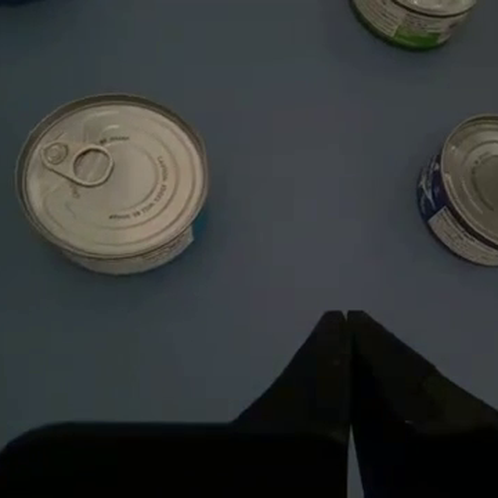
[request] In image coordinates, is the green-labelled tin at [415, 22] located right or left of the blue-labelled tin at [495, 184]?
[reply] left
[request] If the robot picked up the blue-labelled tin at [495, 184] and carried it over to the green-labelled tin at [415, 22], would it move up or down in the image?
[reply] up
